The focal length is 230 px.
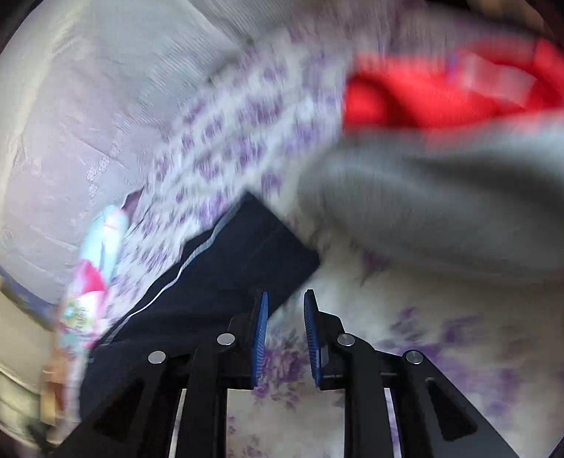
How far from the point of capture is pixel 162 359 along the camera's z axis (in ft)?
0.197

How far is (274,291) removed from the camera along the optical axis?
157 millimetres

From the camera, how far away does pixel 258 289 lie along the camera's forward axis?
0.166m

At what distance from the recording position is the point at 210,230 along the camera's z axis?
26.1cm

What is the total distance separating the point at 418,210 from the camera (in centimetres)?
8.0

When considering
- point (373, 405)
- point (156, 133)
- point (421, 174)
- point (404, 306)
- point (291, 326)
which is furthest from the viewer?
point (156, 133)

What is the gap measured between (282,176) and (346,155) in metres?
0.132

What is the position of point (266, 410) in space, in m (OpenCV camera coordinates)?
(-0.010, 0.109, 0.104)

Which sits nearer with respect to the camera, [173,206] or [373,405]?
[373,405]

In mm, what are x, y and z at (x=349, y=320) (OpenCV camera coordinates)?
(37, 50, 114)

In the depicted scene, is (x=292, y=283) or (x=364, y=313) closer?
(x=364, y=313)

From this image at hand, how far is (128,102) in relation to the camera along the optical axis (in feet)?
1.331

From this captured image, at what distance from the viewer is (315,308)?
9.8cm

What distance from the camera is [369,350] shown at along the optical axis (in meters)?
0.066

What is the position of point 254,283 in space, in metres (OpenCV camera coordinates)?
(-0.021, 0.042, 0.171)

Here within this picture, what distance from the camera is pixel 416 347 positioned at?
84 mm

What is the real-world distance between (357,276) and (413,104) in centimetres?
10.0

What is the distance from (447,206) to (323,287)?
89mm

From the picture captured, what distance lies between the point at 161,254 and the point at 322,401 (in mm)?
327

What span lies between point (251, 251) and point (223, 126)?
295 millimetres

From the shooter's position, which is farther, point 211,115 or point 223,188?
point 211,115

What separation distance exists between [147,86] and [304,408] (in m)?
0.619

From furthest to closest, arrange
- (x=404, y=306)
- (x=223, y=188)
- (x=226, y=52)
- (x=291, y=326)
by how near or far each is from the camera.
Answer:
(x=226, y=52) → (x=223, y=188) → (x=291, y=326) → (x=404, y=306)
